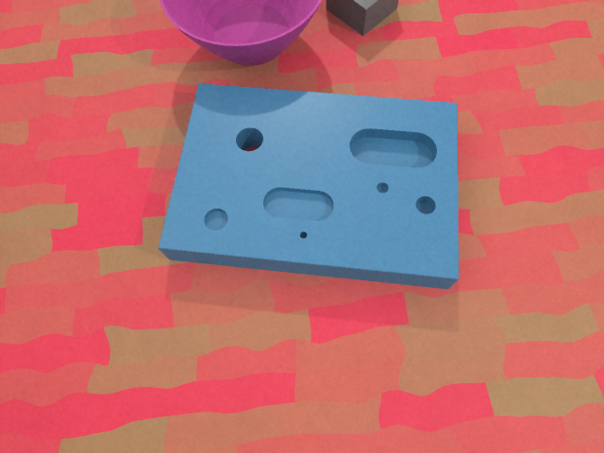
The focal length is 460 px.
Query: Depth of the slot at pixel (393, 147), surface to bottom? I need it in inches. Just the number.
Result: 0.5
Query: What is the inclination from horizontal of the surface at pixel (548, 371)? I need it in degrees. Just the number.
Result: 0
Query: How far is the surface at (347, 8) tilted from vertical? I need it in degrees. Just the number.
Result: 0
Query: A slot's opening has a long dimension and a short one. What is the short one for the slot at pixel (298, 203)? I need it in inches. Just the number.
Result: 1.0
